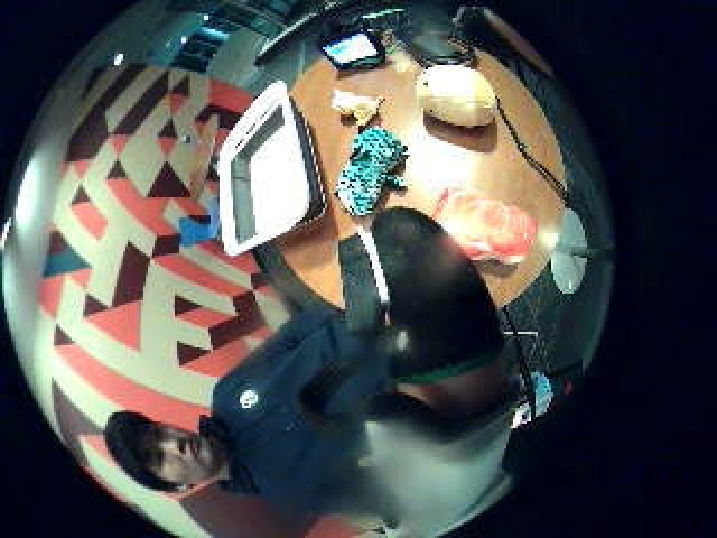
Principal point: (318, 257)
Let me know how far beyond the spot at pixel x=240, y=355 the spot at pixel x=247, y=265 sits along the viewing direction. Something like 1.1 m.
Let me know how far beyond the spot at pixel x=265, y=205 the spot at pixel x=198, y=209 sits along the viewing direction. Something like 1.6 m.
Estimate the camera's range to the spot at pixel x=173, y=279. About 1.4 m.
